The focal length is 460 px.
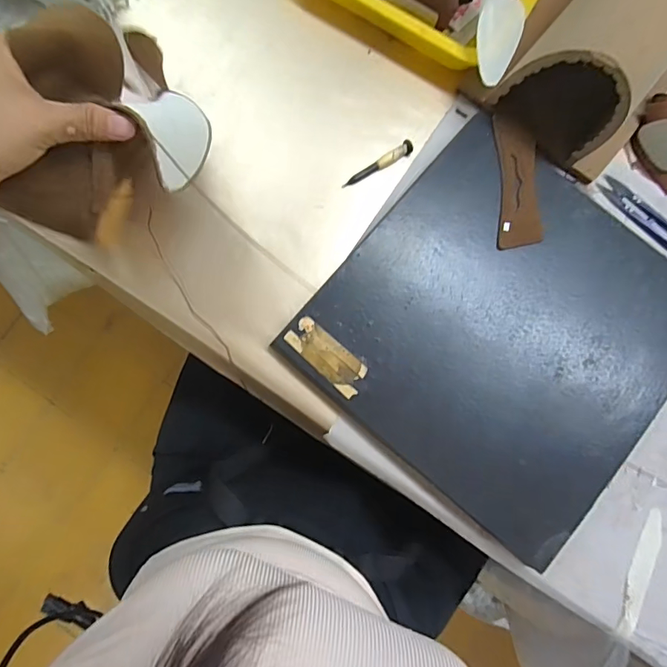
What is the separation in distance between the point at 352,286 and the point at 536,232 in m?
0.182

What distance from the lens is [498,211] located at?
44.5cm

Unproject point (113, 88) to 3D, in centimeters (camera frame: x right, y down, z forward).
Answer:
(-13.8, -15.3, 27.8)

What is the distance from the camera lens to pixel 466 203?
0.448 meters

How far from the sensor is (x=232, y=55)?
471mm

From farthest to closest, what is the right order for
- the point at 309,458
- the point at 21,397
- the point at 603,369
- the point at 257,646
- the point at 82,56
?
the point at 21,397, the point at 309,458, the point at 603,369, the point at 82,56, the point at 257,646

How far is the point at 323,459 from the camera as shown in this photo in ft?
1.702

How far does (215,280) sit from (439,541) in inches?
15.30

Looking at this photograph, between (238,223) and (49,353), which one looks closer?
(238,223)

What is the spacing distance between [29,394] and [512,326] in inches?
45.97

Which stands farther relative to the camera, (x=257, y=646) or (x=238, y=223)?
(x=238, y=223)

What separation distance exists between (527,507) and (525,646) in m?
0.321

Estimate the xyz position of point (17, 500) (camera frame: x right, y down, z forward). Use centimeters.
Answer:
(-74.9, 39.5, 106.8)

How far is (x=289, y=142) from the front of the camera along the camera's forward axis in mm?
469

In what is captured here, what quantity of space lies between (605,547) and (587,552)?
1.6 cm

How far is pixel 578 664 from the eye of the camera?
558 mm

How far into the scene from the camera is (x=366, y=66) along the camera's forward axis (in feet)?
1.571

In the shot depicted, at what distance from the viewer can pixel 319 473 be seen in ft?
1.672

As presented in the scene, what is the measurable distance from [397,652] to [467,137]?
0.431m

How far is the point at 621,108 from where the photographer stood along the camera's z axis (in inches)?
15.04

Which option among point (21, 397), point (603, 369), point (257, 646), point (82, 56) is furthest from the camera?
point (21, 397)

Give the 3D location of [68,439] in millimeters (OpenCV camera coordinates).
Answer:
(-658, 261, 1121)

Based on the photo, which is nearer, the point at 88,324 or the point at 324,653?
the point at 324,653
